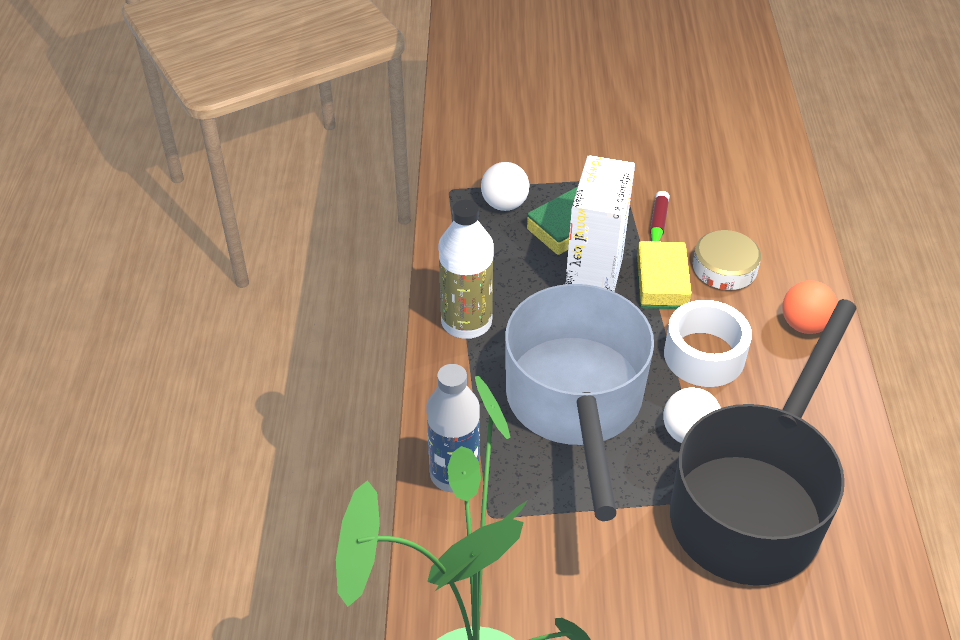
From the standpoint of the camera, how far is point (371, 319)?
2313 millimetres

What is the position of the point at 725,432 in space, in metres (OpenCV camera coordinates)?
(0.273, 0.125, 1.275)

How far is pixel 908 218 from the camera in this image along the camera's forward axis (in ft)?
8.266

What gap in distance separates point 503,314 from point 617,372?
17.0 centimetres

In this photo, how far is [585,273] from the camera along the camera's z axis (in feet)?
4.699

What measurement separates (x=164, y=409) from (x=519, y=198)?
37.02 inches

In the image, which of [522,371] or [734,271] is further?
[734,271]

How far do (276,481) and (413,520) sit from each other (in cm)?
84.4

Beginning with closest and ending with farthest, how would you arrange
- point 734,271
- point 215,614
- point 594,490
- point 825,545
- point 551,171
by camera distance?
point 594,490, point 825,545, point 734,271, point 551,171, point 215,614

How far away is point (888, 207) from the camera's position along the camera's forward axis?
100.14 inches

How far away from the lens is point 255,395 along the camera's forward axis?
7.153 ft

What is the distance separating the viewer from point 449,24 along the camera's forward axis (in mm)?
1908

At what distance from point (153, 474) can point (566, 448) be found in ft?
3.322

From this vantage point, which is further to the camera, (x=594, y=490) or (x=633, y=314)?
(x=633, y=314)

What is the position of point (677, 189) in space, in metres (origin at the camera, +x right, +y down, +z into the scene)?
(0.281, -0.185, 1.630)

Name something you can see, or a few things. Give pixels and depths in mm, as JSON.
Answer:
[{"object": "pot", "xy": [760, 480], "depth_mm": 1290}]

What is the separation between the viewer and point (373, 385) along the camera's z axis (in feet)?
7.210

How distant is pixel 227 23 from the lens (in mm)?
2209
